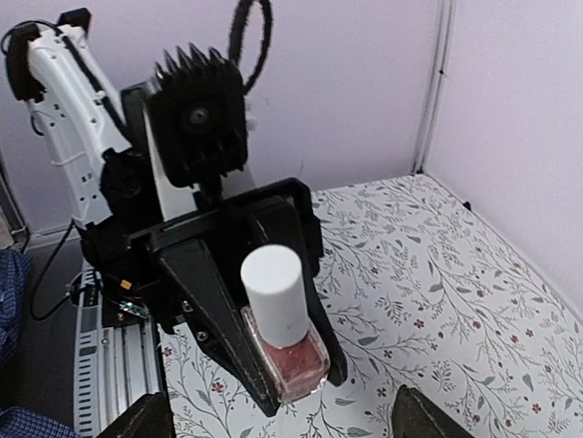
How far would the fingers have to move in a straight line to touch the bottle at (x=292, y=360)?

Something like 19 millimetres.

